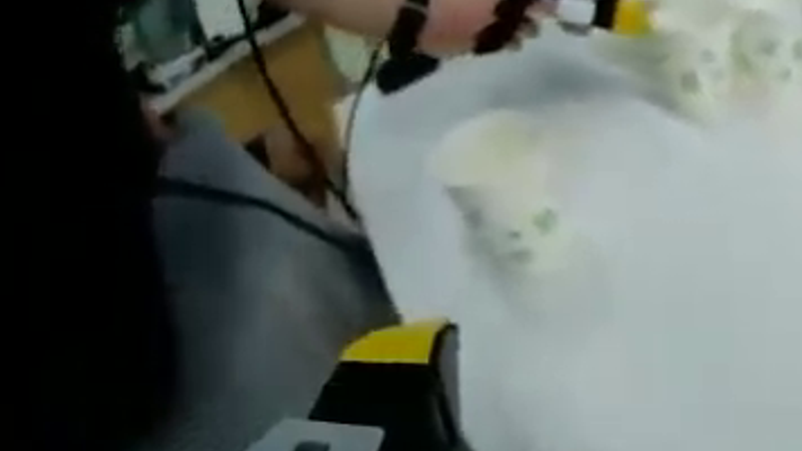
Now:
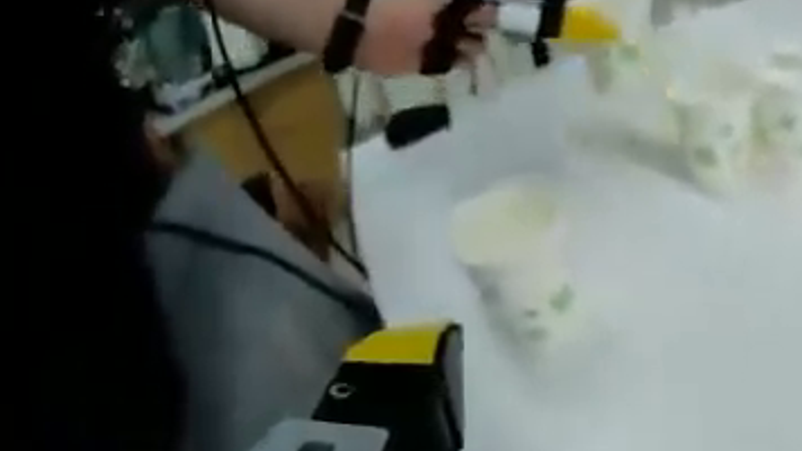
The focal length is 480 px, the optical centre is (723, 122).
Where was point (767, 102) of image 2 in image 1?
[748, 28]
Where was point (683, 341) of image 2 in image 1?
[665, 262]
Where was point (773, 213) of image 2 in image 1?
[756, 137]
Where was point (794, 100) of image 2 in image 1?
[775, 26]
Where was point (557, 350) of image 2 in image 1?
[542, 274]
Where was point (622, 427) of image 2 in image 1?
[605, 348]
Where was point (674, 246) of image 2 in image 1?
[658, 171]
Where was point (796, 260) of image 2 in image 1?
[777, 182]
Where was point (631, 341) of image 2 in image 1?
[615, 263]
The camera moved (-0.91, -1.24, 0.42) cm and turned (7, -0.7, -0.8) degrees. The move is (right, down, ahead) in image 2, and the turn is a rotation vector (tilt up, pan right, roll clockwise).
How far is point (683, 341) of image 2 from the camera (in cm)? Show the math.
Match in image 1: (665, 262)
Lens distortion: too large to triangulate
Depth by eye ≈ 25.5 cm
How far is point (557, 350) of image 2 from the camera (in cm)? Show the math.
Match in image 1: (542, 274)
Lens distortion: too large to triangulate
Depth by eye ≈ 24.8 cm
